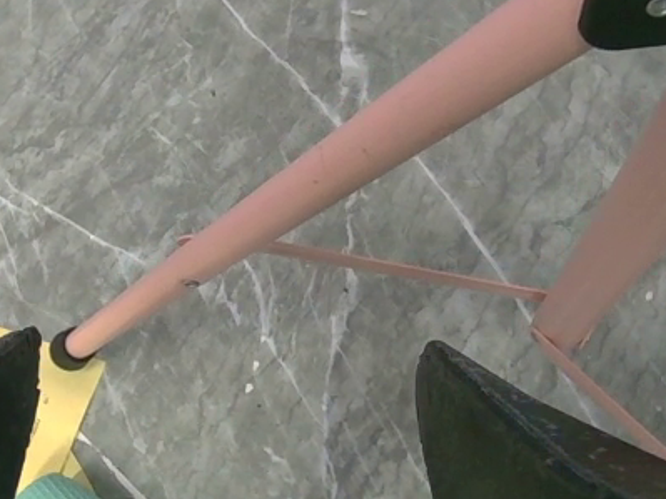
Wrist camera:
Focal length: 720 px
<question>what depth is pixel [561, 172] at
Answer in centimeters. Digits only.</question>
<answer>34.9</answer>
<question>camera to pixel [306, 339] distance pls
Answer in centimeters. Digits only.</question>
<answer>33.4</answer>
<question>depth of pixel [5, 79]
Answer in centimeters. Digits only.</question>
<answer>40.4</answer>
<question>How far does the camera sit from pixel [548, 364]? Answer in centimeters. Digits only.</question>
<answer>32.0</answer>
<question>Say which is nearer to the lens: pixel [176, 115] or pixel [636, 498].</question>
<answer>pixel [636, 498]</answer>
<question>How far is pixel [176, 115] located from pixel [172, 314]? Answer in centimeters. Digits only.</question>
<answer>11.0</answer>
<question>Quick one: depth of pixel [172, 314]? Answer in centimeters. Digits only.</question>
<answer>34.5</answer>
